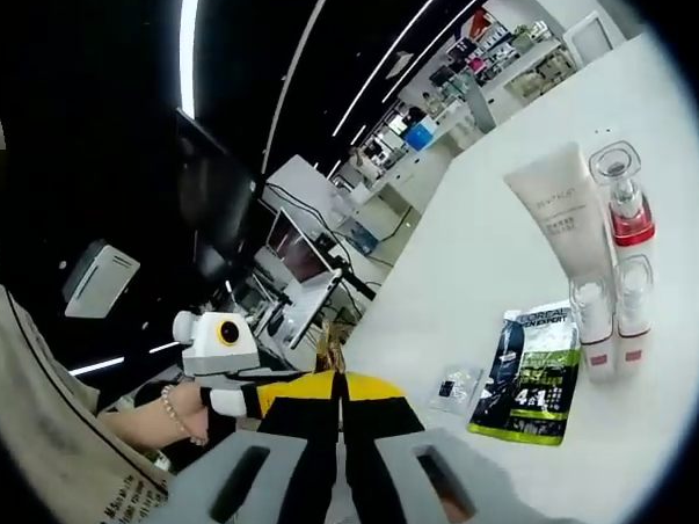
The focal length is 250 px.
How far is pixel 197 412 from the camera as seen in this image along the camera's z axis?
7.39 inches

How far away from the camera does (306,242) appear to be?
684 millimetres

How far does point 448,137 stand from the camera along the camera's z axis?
2450 mm

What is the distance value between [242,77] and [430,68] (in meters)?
4.254

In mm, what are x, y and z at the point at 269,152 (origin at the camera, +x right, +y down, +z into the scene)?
(-1377, -1915, 3795)

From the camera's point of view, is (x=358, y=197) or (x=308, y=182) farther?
(x=308, y=182)

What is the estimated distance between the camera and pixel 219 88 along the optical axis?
5.751 feet

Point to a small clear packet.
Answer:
(453, 386)

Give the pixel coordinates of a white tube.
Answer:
(563, 208)

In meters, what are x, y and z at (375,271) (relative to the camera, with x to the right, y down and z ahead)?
(0.255, 0.098, 2.438)

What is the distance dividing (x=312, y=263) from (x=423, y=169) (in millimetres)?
2269

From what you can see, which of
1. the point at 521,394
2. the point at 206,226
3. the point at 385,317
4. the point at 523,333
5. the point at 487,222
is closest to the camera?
the point at 521,394

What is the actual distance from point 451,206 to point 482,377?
575 millimetres

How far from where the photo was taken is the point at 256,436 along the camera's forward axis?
5.3 centimetres

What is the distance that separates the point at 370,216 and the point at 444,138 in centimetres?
170.8

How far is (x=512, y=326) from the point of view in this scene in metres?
0.246

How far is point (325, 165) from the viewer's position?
5114 millimetres

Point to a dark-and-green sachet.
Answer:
[532,370]

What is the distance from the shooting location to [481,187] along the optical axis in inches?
23.52

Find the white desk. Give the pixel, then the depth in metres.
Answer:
[518,277], 0.293 metres

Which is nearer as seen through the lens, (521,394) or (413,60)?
(521,394)
